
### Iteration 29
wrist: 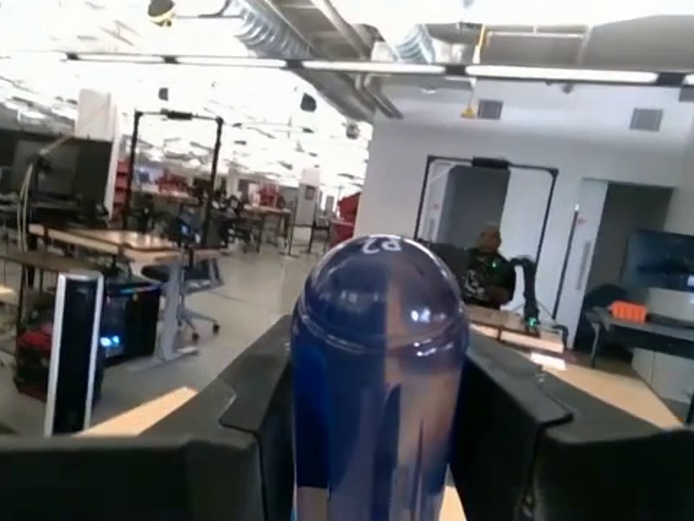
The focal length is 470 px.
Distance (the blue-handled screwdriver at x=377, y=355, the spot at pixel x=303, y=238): 515 cm
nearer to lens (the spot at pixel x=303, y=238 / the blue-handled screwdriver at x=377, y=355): the blue-handled screwdriver at x=377, y=355

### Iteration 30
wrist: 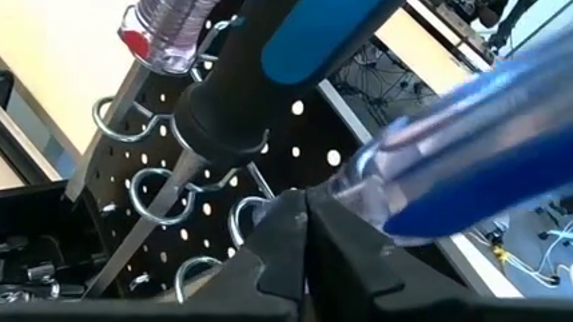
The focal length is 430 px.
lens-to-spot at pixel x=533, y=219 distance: 364 cm

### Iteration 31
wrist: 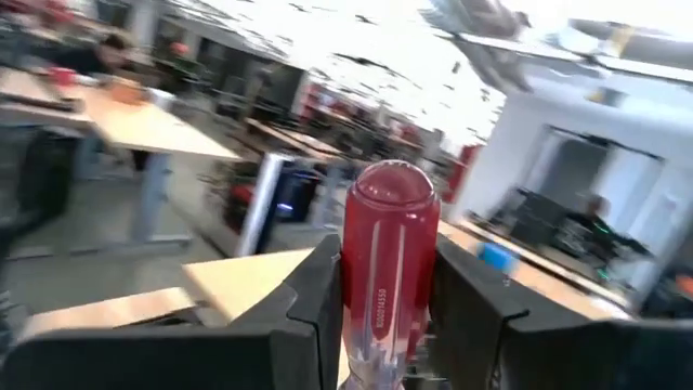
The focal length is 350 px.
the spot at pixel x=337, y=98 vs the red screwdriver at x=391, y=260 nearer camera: the red screwdriver at x=391, y=260

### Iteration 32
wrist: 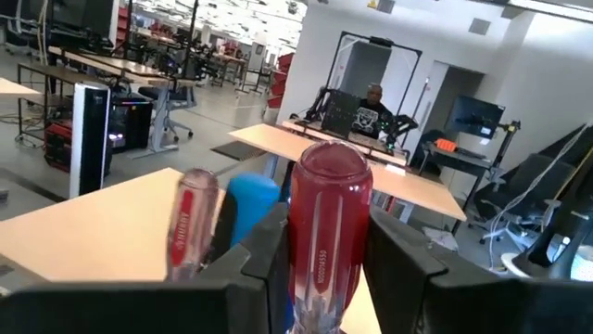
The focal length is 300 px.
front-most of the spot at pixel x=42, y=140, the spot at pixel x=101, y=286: the spot at pixel x=101, y=286
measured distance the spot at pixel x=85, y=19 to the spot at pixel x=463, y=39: 458 cm
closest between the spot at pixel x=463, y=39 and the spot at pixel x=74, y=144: the spot at pixel x=74, y=144

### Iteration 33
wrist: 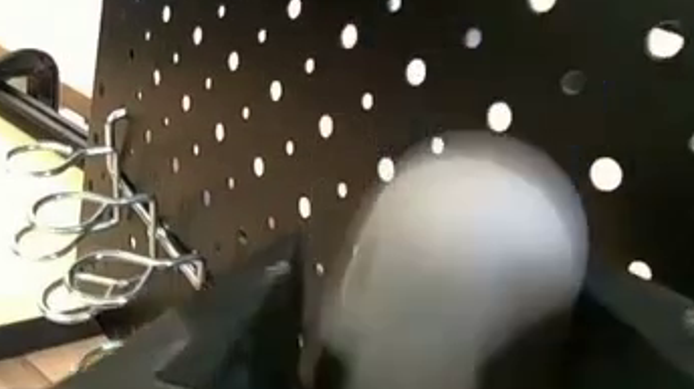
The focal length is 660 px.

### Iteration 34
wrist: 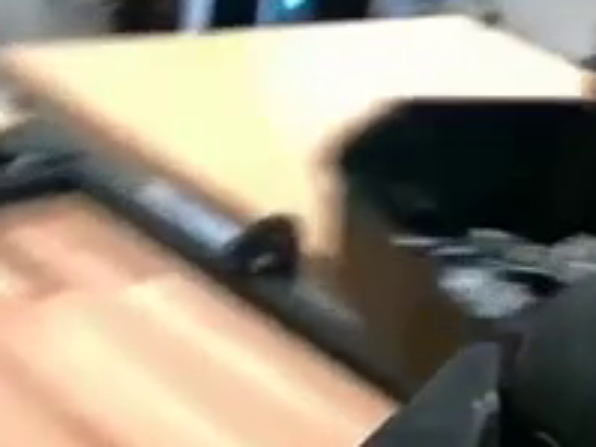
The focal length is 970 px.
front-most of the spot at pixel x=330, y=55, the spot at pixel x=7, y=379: the spot at pixel x=7, y=379
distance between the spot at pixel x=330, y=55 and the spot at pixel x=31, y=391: 71 cm
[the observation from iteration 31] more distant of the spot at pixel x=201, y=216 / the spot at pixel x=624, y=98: the spot at pixel x=624, y=98
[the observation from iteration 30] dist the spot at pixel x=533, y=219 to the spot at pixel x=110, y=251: 399 cm
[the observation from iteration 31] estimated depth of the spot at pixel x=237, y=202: 294 cm
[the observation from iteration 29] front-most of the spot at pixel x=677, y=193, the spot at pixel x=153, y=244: the spot at pixel x=153, y=244
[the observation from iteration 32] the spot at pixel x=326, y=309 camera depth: 10 cm
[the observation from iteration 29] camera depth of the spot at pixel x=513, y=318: 308 cm
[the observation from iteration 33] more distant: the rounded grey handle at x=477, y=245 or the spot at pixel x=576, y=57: the spot at pixel x=576, y=57
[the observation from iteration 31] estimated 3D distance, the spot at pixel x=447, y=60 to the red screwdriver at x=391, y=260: 495 cm
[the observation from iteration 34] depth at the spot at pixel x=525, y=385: 9 cm
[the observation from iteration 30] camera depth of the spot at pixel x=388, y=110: 320 cm
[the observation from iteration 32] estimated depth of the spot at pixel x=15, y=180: 210 cm
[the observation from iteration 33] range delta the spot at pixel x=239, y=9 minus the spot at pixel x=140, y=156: -6 cm
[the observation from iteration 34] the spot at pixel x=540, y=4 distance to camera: 439 cm
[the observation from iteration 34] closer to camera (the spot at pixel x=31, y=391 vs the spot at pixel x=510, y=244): the spot at pixel x=510, y=244
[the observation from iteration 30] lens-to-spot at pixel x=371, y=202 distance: 11 cm
